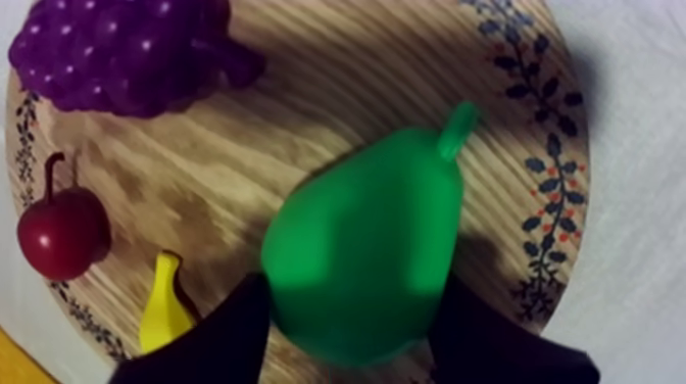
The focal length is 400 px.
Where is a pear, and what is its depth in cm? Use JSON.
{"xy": [358, 247], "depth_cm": 11.0}
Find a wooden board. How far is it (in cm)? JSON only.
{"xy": [194, 173], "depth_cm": 18.0}
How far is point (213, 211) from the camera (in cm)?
18.4
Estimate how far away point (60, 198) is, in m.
0.173
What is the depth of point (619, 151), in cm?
14.0
